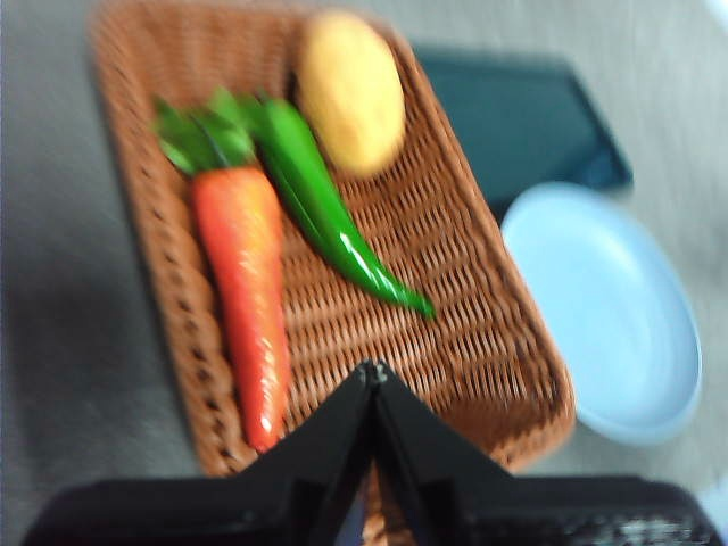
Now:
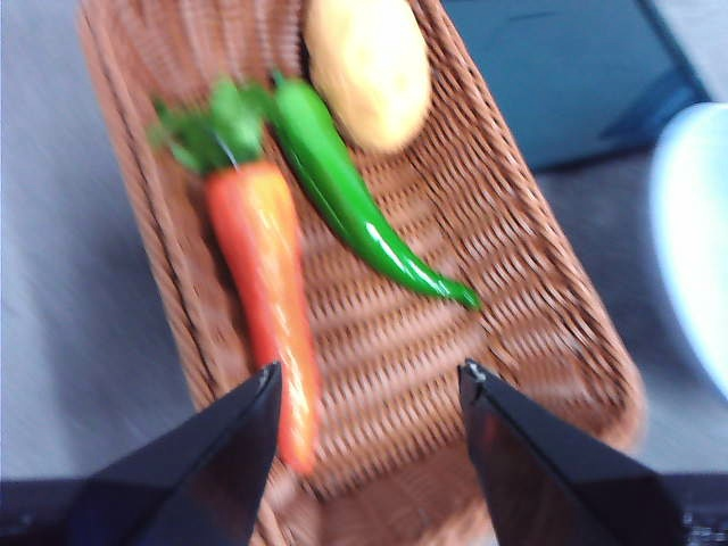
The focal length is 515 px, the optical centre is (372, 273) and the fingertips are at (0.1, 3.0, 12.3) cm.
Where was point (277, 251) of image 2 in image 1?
[260, 247]
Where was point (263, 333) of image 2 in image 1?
[240, 321]
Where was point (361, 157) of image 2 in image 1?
[334, 176]
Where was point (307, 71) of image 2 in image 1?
[293, 98]
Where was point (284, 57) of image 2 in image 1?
[271, 84]
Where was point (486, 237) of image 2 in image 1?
[443, 253]
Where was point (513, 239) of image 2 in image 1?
[467, 256]
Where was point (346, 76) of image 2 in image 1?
[331, 103]
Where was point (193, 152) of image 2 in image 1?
[188, 154]
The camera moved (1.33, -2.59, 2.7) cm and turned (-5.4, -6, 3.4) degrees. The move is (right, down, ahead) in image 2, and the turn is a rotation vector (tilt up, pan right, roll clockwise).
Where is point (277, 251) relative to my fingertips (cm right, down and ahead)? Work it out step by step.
In image 1: (260, 247)
Lens distortion: small
With the camera's turn undone = (260, 247) rotated by (5.4, 6, -3.4) degrees = (312, 204)
Shift in y = 204 - 251 = -47 px
Pixels from centre = 204 - 273 = -69 px
Depth = (focal length * move down - pixels from centre * move ahead) / shift = (515 * (-2.59) - (-69) * 2.7) / (-47) = (-1333.85 - (-186.3)) / (-47) = -1147.55 / (-47) = 24.4 cm
Right of the camera = (x - centre x) * depth / focal length = (277 - 372) * 24.4 / 515 = -4.5 cm
Down from the camera = (y - centre y) * depth / focal length = (251 - 273) * 24.4 / 515 = -1.0 cm
From the fingertips = (right, down, depth) - fingertips = (-4.5, -1.0, 24.4) - (0.1, 3.0, 12.3) = (-4.6, -4.0, 12.1) cm
Is that point where the fingertips would close? no
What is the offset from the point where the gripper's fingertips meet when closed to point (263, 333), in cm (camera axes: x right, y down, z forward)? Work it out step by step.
In image 1: (240, 321)
Lens distortion: small
With the camera's turn undone = (240, 321) rotated by (5.4, 6, -3.4) degrees = (298, 278)
Shift in y = 278 - 333 = -55 px
Pixels from centre = 278 - 273 = 5 px
Depth = (focal length * move down - pixels from centre * move ahead) / shift = (515 * (-2.59) - 5 * 2.7) / (-55) = (-1333.85 - 13.5) / (-55) = -1347.35 / (-55) = 24.5 cm
Right of the camera = (x - centre x) * depth / focal length = (263 - 372) * 24.5 / 515 = -5.2 cm
Down from the camera = (y - centre y) * depth / focal length = (333 - 273) * 24.5 / 515 = 2.9 cm
From the fingertips = (right, down, depth) - fingertips = (-5.2, 2.9, 24.5) - (0.1, 3.0, 12.3) = (-5.3, -0.1, 12.2) cm
Is that point where the fingertips would close? no
